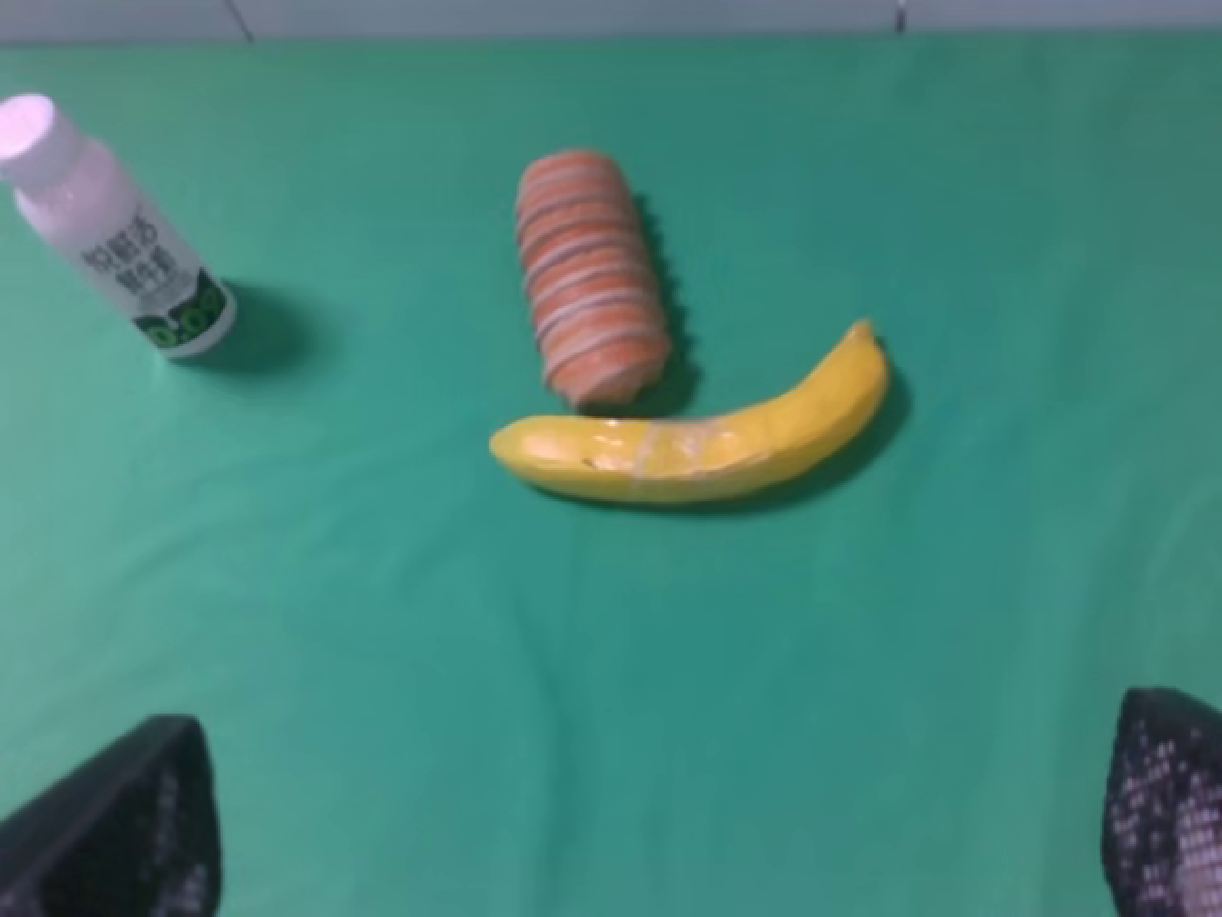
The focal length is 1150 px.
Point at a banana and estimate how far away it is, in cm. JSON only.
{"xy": [757, 447], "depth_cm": 49.3}
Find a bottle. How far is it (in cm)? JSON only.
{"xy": [79, 199], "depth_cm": 52.0}
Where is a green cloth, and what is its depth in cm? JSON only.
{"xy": [482, 696], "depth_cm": 49.6}
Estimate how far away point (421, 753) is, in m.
0.489
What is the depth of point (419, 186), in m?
0.652
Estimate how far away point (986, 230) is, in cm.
56.3
